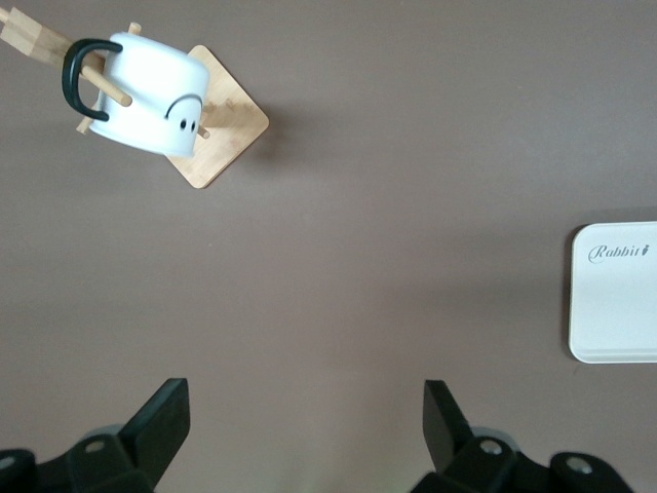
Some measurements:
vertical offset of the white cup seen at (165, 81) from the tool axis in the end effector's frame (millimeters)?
190 millimeters up.
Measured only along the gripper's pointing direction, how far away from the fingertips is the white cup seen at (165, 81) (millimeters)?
Roughly 190 millimeters.
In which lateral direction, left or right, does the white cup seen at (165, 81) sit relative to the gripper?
Left.
